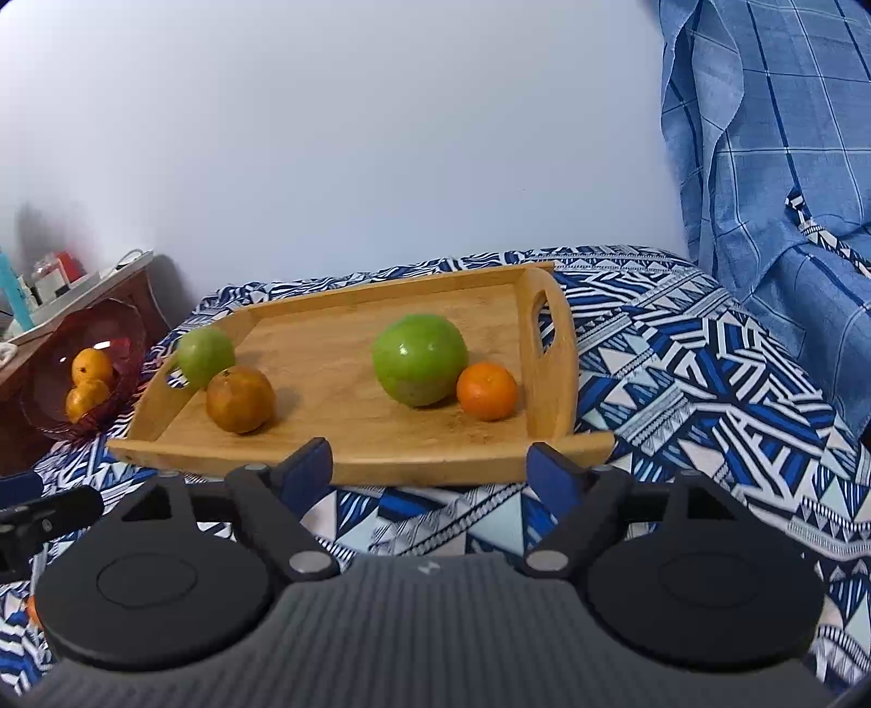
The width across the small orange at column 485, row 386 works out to 3.6 centimeters.
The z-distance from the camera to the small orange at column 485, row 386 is 23.0 centimeters.
